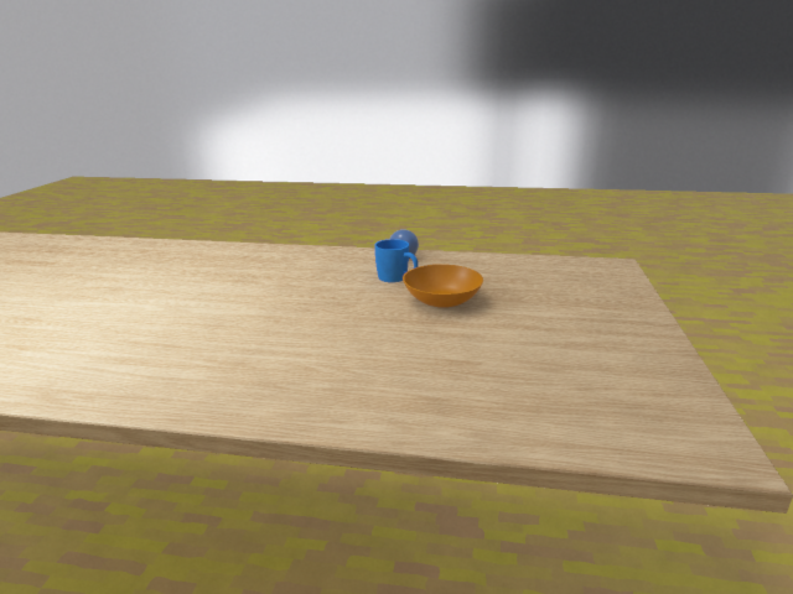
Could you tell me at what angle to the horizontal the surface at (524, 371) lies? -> 0 deg
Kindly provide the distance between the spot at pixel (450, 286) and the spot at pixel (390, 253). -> 5 in
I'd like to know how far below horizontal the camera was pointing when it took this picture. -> 24 deg
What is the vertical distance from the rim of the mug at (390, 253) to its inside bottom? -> 3 in
